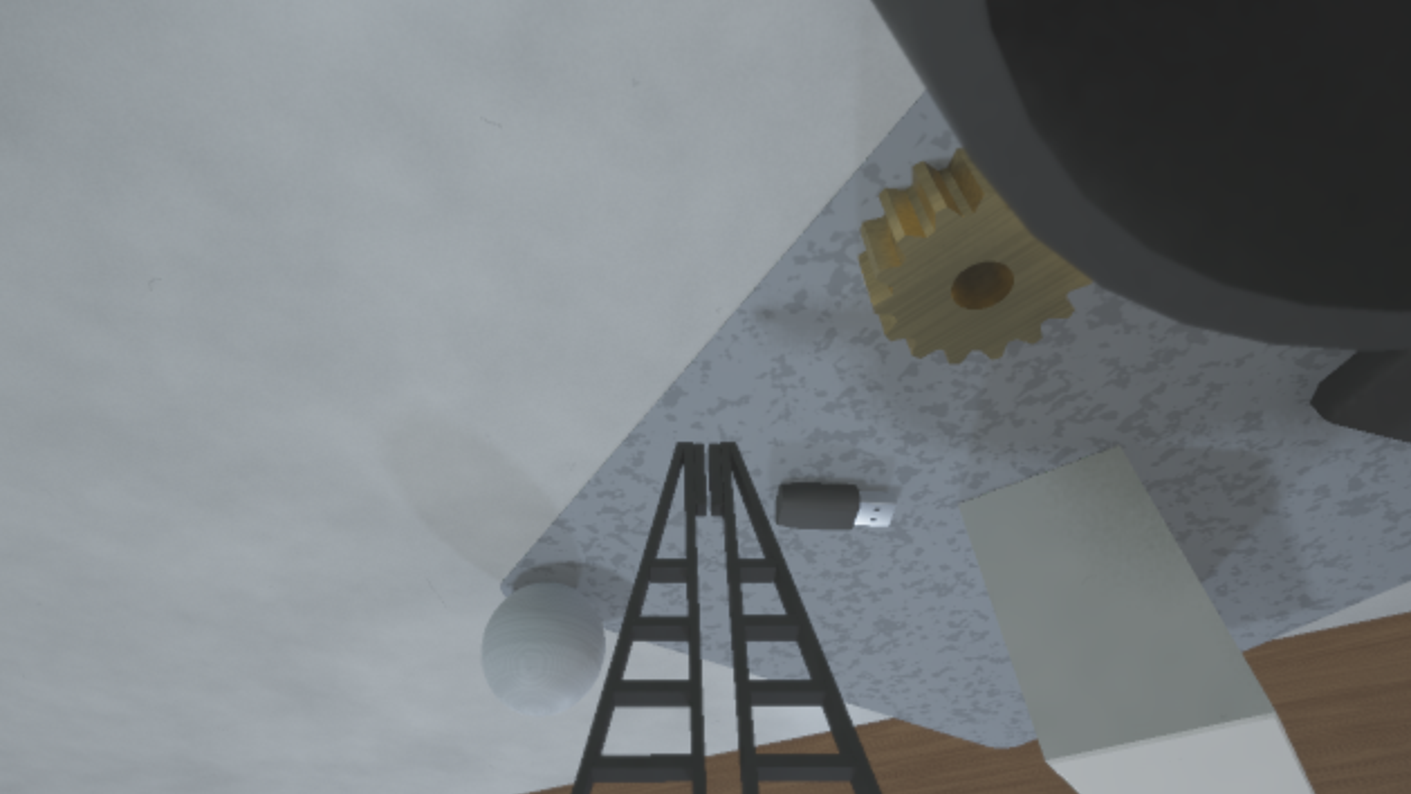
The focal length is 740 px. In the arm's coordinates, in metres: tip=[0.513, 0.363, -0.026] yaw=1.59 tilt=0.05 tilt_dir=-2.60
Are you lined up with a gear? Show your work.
Gear: pixel (954, 238)
Where the gripper would land: (701, 314)
Offset right in the image ≈ 0.049 m
Offset up in the image ≈ 0.037 m
Image right, in the arm's axes = (cos(yaw), sin(yaw)) = (cos(1.59), sin(1.59)) = (-0.019, 1.000)
Image up, in the arm's axes = (-sin(yaw), cos(yaw)) = (-1.000, -0.019)
Move = offset right × image right + offset up × image up = 0.049 × (-0.019, 1.000) + 0.037 × (-1.000, -0.019) = (-0.038, 0.048) m
Target = tip + move = (0.513, 0.363) + (-0.038, 0.048) = (0.475, 0.411) m
Distance to move = √((-0.038)² + 0.048²) = 0.061 m
Lined up (within 0.02 m)? 0.061 ≥ 0.02, so no
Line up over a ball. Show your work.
Ball: pixel (543, 649)
Where the gripper would land: (701, 314)
Offset right in the image ≈ -0.047 m
Offset up in the image ≈ -0.115 m
Image right, in the arm's axes = (cos(yaw), sin(yaw)) = (cos(1.59), sin(1.59)) = (-0.019, 1.000)
Image up, in the arm's axes = (-sin(yaw), cos(yaw)) = (-1.000, -0.019)
Move = offset right × image right + offset up × image up = -0.047 × (-0.019, 1.000) + (-0.115) × (-1.000, -0.019) = (0.116, -0.045) m
Target = tip + move = (0.513, 0.363) + (0.116, -0.045) = (0.629, 0.318) m
Distance to move = √(0.116² + (-0.045)²) = 0.124 m
Lined up already (within 0.02 m)? 0.124 ≥ 0.02, so no
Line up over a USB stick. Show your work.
USB stick: pixel (831, 505)
Where the gripper would land: (701, 314)
Offset right in the image ≈ 0.042 m
Offset up in the image ≈ -0.067 m
Image right, in the arm's axes = (cos(yaw), sin(yaw)) = (cos(1.59), sin(1.59)) = (-0.019, 1.000)
Image up, in the arm's axes = (-sin(yaw), cos(yaw)) = (-1.000, -0.019)
Move = offset right × image right + offset up × image up = 0.042 × (-0.019, 1.000) + (-0.067) × (-1.000, -0.019) = (0.066, 0.043) m
Target = tip + move = (0.513, 0.363) + (0.066, 0.043) = (0.579, 0.406) m
Distance to move = √(0.066² + 0.043²) = 0.079 m
Lined up already (within 0.02 m)? 0.079 ≥ 0.02, so no
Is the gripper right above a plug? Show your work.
Plug: pixel (1403, 393)
Where the gripper would land: (701, 314)
Offset right in the image ≈ 0.179 m
Offset up in the image ≈ -0.013 m
Image right, in the arm's axes = (cos(yaw), sin(yaw)) = (cos(1.59), sin(1.59)) = (-0.019, 1.000)
Image up, in the arm's axes = (-sin(yaw), cos(yaw)) = (-1.000, -0.019)
Move = offset right × image right + offset up × image up = 0.179 × (-0.019, 1.000) + (-0.013) × (-1.000, -0.019) = (0.010, 0.179) m
Target = tip + move = (0.513, 0.363) + (0.010, 0.179) = (0.523, 0.542) m
Distance to move = √(0.010² + 0.179²) = 0.179 m
Lined up (within 0.02 m)? 0.179 ≥ 0.02, so no
